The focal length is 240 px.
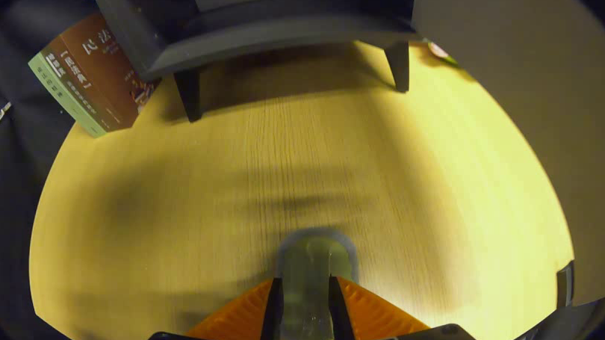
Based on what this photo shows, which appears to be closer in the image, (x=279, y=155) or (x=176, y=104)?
(x=279, y=155)

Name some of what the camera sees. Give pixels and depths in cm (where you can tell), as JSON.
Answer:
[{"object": "wooden table", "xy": [154, 214], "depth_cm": 25.4}, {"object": "small clear glass jar", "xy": [315, 273]}]

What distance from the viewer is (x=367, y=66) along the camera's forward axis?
35.1cm

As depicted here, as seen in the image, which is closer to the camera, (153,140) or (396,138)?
(396,138)

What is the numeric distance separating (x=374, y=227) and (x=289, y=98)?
22.2 centimetres

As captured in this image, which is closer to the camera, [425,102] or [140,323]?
[140,323]

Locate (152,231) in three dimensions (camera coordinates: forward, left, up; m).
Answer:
(0.242, 0.177, -0.081)

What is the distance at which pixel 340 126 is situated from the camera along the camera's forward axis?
28.7cm

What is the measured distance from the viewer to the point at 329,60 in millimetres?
368

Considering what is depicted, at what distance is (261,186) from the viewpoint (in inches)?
10.11

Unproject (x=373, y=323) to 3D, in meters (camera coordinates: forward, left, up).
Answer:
(0.086, -0.032, -0.078)

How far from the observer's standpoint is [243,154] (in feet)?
0.93

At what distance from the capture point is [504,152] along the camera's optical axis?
24.2 cm

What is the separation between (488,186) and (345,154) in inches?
6.91

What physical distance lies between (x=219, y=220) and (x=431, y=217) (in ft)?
0.71

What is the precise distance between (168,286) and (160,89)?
40.7 cm

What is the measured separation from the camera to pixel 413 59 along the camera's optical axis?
362 mm

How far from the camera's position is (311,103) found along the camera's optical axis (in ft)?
1.03
